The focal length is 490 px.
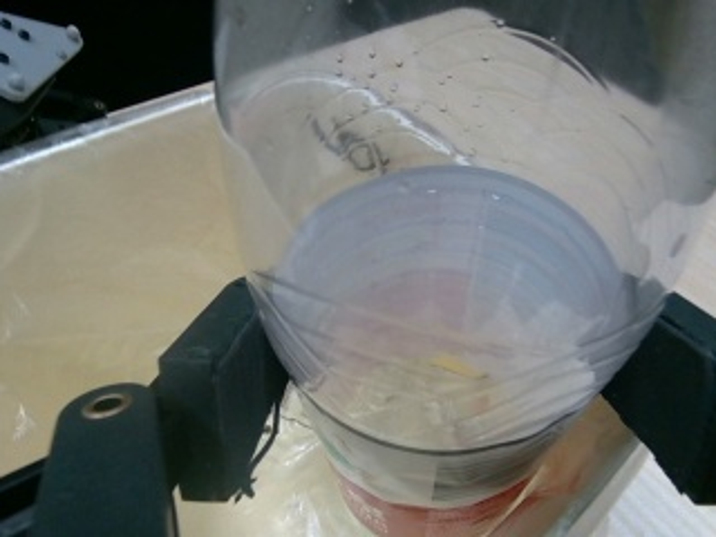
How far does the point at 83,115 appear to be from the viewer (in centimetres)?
30.5

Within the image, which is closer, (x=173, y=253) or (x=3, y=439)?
(x=3, y=439)

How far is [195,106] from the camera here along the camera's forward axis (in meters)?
0.16

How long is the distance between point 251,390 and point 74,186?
0.375 feet

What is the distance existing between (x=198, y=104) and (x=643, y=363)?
0.15 meters

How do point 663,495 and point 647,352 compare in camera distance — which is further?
point 663,495

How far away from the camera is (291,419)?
235 mm

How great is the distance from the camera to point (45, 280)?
0.17 meters

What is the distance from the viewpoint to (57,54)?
0.24 metres

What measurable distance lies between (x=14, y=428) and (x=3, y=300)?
0.04 meters

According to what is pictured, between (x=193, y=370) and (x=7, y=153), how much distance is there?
12.1 centimetres

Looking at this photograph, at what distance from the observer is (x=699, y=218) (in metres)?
0.32

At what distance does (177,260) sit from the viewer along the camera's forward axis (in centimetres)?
19.7

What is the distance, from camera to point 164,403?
0.07m

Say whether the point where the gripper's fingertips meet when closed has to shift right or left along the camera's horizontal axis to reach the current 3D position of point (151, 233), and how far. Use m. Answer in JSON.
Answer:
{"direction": "left", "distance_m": 0.092}

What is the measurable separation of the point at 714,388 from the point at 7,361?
0.19m

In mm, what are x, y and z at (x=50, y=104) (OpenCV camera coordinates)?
(-173, -93, 289)

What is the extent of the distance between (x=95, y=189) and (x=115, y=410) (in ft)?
0.39

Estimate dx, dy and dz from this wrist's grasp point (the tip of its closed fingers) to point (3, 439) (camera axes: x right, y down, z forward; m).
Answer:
(-0.120, 0.043, 0.037)

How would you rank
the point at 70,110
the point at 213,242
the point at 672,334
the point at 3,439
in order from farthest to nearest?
the point at 70,110, the point at 213,242, the point at 3,439, the point at 672,334

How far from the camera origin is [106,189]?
163 mm

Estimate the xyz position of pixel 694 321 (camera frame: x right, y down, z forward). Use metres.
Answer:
(0.054, 0.009, 0.074)

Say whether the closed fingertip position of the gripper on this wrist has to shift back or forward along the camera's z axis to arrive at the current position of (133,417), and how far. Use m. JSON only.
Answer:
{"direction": "back", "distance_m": 0.049}

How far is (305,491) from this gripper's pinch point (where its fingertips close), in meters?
0.14

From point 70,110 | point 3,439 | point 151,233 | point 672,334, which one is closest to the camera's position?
point 672,334

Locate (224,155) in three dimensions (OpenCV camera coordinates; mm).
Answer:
(-48, -41, 183)

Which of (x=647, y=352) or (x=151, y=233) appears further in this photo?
(x=151, y=233)
